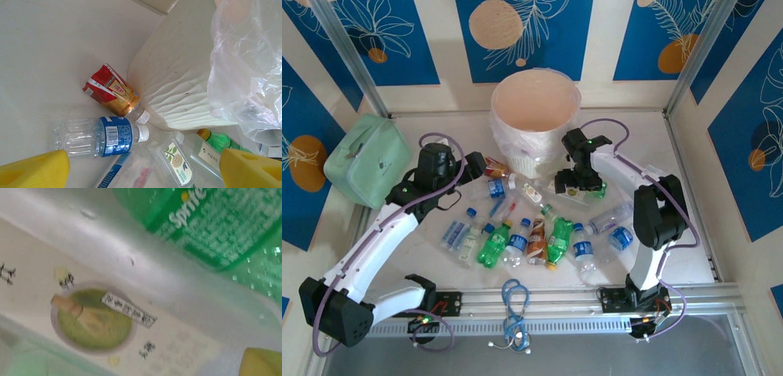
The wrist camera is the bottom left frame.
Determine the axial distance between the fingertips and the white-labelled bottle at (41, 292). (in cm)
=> about 1.8 centimetres
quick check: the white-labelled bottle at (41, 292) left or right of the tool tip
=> left
